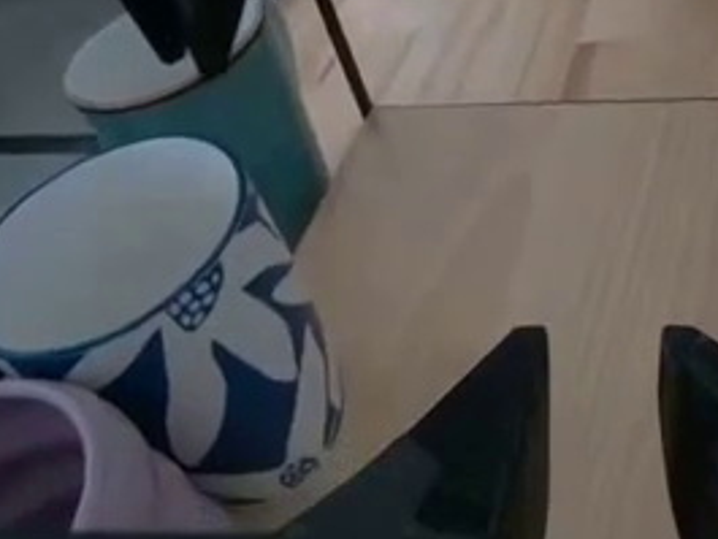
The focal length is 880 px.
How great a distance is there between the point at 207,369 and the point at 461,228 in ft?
0.49

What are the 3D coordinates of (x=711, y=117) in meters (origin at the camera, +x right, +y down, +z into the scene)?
(0.153, -0.066, 0.361)

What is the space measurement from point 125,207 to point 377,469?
21.1 centimetres

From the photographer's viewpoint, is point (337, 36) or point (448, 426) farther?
point (337, 36)

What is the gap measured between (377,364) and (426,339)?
0.02 metres

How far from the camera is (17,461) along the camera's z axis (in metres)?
0.24

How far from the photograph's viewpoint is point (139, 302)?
238 millimetres

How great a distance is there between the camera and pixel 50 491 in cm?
25.0

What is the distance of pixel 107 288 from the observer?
24.6 centimetres

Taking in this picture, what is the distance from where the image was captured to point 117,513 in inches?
8.04

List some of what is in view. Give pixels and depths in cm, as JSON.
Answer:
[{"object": "pale white-blue mug", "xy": [193, 106], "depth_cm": 38.1}]

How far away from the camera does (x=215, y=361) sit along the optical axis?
25.2cm

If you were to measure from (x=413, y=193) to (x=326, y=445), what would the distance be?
0.13m

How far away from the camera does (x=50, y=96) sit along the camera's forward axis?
2618 millimetres

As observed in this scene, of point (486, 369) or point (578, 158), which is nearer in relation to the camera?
point (486, 369)

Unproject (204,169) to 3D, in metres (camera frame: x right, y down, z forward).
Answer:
(-0.043, -0.030, 0.268)

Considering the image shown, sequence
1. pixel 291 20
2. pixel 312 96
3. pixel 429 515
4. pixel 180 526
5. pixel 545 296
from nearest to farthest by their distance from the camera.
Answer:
pixel 429 515 → pixel 180 526 → pixel 545 296 → pixel 312 96 → pixel 291 20

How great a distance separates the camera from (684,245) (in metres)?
0.32
